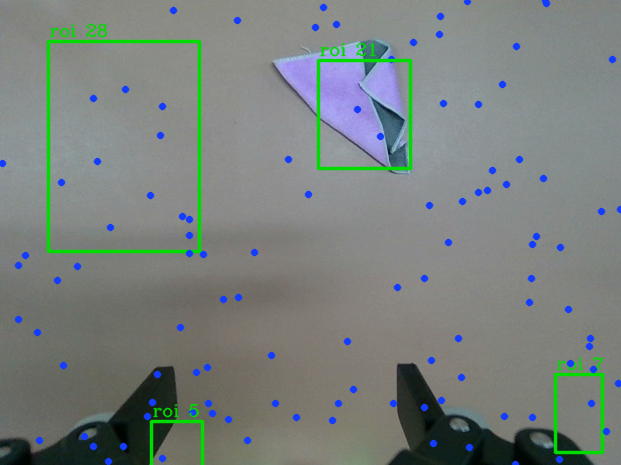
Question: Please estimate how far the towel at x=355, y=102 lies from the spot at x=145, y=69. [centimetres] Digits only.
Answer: 33.6

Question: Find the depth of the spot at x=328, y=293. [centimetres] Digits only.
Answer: 63.5

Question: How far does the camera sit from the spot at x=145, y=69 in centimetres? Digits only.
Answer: 59.2

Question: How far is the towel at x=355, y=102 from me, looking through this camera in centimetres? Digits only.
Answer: 58.4

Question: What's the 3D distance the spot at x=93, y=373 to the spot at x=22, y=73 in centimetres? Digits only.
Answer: 51.9

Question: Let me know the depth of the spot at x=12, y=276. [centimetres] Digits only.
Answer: 64.8

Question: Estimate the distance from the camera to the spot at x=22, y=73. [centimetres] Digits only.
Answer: 59.9

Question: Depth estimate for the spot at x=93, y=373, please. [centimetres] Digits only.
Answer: 66.9

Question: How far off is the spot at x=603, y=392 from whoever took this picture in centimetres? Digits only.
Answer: 64.5

